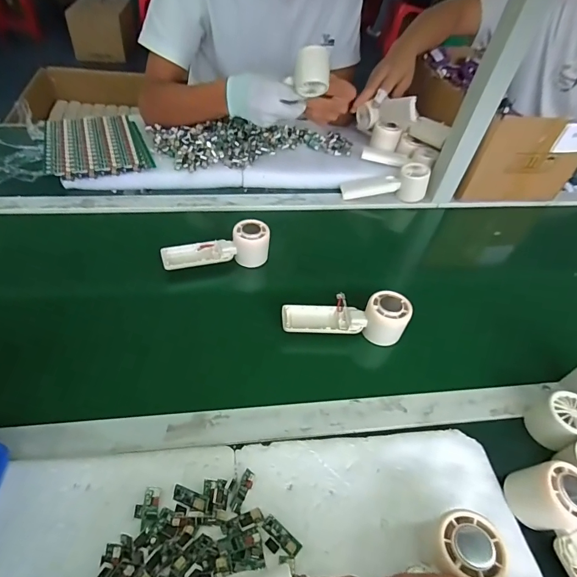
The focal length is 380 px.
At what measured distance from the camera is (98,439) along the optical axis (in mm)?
376

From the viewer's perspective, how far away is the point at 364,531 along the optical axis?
0.352 m

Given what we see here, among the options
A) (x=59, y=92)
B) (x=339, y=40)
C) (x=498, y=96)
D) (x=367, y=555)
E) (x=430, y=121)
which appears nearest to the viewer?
(x=367, y=555)

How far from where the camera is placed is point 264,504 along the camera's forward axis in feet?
1.161

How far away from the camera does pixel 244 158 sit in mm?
749

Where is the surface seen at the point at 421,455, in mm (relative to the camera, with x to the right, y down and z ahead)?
(142, 182, 414)

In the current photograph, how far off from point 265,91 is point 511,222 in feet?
1.923

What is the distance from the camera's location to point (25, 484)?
1.068 ft

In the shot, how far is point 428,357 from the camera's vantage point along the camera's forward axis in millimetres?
818

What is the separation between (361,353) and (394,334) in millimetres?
67

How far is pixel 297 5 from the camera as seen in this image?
829mm

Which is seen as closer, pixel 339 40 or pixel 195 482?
pixel 195 482

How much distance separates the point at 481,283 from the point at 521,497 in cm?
48.0

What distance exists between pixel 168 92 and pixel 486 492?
876 millimetres

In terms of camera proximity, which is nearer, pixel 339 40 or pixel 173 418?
pixel 173 418

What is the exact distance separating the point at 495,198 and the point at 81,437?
2.706 ft

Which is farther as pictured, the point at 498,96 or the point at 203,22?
the point at 203,22

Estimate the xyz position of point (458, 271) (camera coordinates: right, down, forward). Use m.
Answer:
(0.343, -0.031, 0.818)

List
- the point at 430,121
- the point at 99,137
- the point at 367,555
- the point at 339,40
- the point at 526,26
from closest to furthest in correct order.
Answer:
the point at 367,555
the point at 526,26
the point at 99,137
the point at 430,121
the point at 339,40

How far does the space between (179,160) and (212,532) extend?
623mm

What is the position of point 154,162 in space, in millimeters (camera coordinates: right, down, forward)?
(-252, -231, 709)

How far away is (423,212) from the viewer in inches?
31.61

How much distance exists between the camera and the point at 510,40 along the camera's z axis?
23.58 inches
